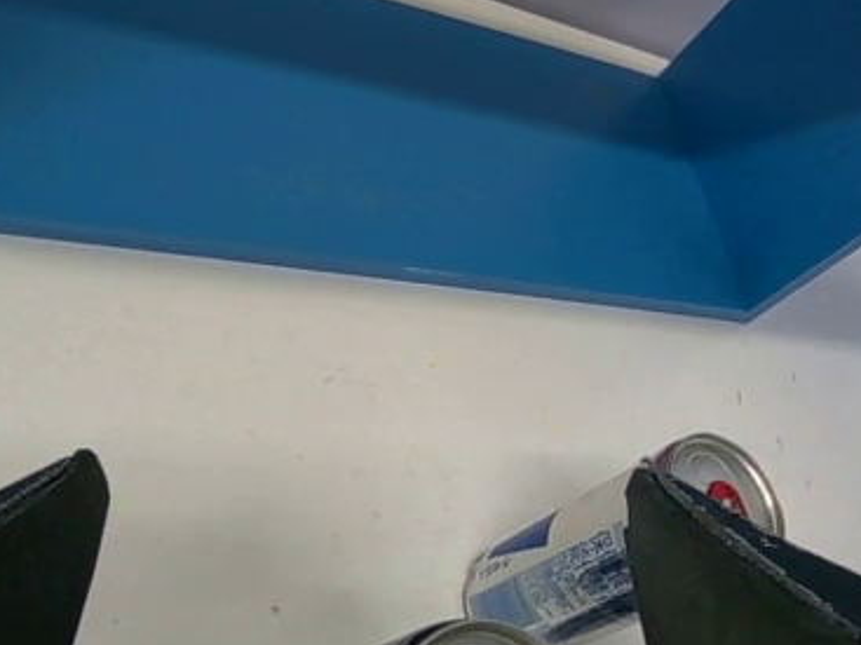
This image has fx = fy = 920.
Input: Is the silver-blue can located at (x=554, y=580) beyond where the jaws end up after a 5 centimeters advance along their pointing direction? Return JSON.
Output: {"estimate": true}
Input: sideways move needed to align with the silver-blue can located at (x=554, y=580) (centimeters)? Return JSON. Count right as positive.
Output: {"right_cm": 6.5}
